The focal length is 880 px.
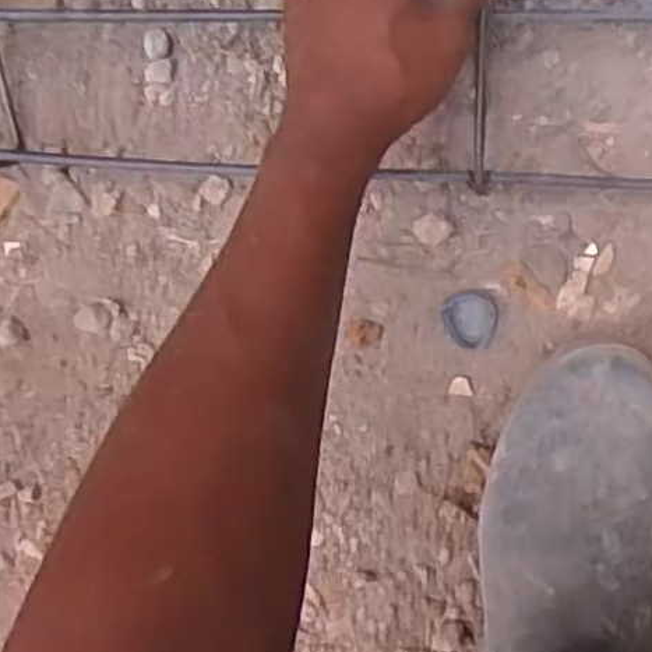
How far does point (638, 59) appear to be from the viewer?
47.8cm

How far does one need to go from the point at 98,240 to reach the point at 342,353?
0.16 m

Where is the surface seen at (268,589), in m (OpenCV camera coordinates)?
(-0.017, 0.083, 0.283)

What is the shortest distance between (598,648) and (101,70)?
1.372 feet

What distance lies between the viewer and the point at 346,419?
1.759 ft

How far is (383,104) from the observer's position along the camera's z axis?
0.37m

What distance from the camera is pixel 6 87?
54.3 centimetres

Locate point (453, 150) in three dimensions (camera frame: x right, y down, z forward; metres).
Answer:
(0.074, -0.102, 0.504)

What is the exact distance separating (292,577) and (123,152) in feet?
1.03

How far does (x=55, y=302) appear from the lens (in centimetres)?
55.7

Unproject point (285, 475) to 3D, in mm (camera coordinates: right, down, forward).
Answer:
(-13, 51, 305)

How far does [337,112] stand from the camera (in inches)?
14.37

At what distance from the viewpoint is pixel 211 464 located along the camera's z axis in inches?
11.41

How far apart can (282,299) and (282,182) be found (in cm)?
5.4

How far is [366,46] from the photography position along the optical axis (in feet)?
1.21

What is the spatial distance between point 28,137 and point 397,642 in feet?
1.21

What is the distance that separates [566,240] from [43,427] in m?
0.34

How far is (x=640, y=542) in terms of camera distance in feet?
1.45
